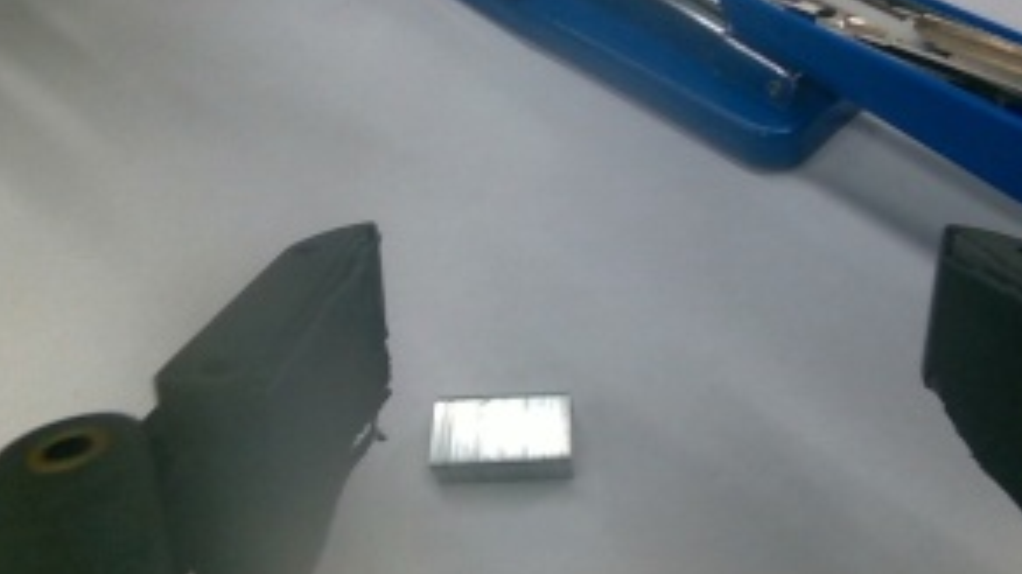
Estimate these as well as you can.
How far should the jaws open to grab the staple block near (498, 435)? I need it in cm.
Close to 1.4 cm.
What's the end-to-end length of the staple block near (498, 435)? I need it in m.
I'd put the staple block near (498, 435) at 0.024 m.
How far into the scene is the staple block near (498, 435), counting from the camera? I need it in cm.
Around 13.0 cm.
